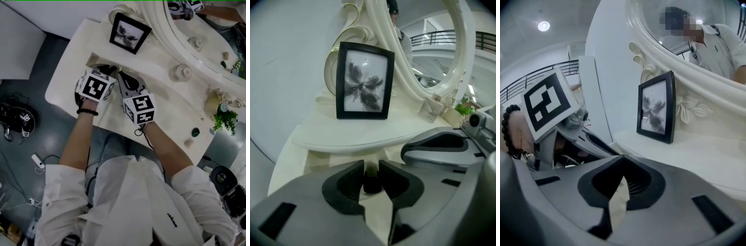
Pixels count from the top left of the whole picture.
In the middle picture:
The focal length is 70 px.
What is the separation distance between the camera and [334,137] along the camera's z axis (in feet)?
0.35

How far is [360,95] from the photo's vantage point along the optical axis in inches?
5.51

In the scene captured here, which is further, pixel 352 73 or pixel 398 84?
pixel 398 84

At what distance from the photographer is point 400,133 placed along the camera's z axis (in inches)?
5.85

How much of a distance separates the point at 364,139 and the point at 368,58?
0.502 ft

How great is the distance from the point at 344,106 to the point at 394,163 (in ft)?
0.43

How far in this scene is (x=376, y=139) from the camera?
124 millimetres

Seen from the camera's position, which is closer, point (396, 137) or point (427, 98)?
point (396, 137)

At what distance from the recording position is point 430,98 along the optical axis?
0.646 ft

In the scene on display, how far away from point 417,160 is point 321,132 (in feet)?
0.48

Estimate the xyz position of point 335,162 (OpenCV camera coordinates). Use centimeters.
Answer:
(-8.4, 8.9, 13.9)

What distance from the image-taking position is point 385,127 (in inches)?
6.05

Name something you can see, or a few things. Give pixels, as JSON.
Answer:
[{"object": "open drawer", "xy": [319, 162]}]

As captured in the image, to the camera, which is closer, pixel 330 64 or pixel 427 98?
pixel 330 64

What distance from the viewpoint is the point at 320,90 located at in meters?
0.15

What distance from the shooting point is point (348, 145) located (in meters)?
0.10

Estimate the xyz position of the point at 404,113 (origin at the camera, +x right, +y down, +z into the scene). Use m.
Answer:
(0.107, -0.032, 0.236)

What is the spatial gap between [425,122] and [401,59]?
0.680 ft
